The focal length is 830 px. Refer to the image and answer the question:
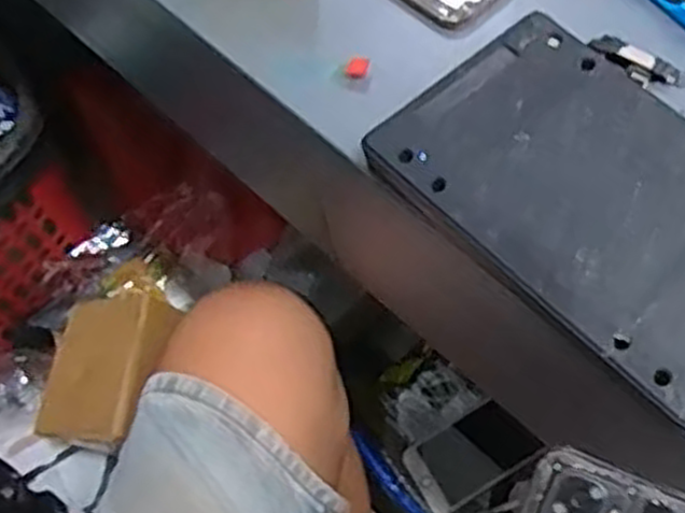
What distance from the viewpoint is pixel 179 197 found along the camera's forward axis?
42.19 inches

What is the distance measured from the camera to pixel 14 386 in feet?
3.645

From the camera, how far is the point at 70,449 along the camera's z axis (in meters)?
1.082

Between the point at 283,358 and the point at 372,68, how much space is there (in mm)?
253

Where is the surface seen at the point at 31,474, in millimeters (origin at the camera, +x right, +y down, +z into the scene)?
(-365, 268, 1077)

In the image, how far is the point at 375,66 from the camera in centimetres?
39.4

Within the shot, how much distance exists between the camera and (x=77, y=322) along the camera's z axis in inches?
39.55

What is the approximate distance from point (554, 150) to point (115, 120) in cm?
79.5

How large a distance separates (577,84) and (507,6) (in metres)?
0.067

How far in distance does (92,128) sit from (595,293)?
0.839 metres

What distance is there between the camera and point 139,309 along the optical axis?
0.973m

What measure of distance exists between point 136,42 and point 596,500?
0.849 meters

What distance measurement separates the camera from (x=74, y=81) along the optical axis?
1.005 m

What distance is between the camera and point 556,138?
0.345 m

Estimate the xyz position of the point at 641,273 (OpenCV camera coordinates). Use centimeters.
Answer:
(11.7, 0.6, 30.9)

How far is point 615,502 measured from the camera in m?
0.240

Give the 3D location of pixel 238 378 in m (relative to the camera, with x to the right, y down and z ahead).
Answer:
(-0.066, 0.083, 0.577)
